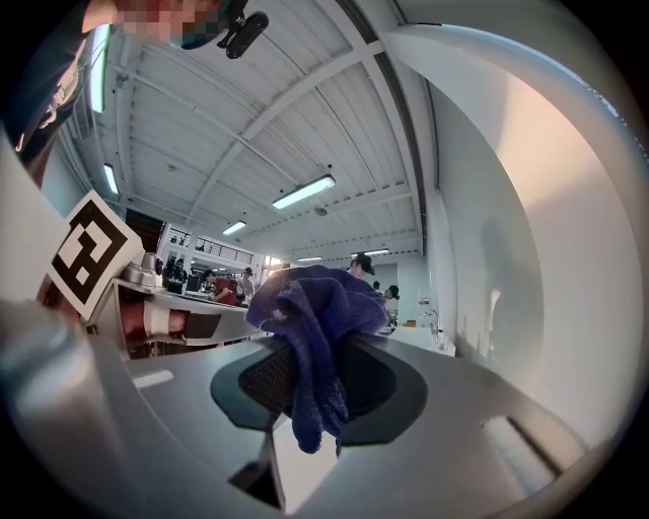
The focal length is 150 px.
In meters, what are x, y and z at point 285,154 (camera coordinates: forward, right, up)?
(1.847, -0.532, 1.457)

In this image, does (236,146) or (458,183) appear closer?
(458,183)

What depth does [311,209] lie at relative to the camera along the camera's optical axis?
3.146m

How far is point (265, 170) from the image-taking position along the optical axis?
214.1cm

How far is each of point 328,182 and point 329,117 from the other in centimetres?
79.0

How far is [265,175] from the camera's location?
224.6 centimetres

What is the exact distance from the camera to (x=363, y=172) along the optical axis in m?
2.075

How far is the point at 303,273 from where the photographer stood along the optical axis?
0.116 meters

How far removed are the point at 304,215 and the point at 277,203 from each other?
105.6 centimetres

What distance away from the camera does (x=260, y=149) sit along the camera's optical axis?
5.730 ft

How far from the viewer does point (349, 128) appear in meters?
1.434

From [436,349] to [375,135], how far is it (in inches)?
85.76

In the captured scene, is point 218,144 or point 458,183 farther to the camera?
point 218,144

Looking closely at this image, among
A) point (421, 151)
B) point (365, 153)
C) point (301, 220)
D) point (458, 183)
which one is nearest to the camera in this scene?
point (458, 183)

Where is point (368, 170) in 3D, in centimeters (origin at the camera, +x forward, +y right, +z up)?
(201.4, 64.7, 130.4)

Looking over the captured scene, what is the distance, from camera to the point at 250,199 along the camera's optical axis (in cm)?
287.0

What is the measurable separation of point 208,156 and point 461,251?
3397 millimetres
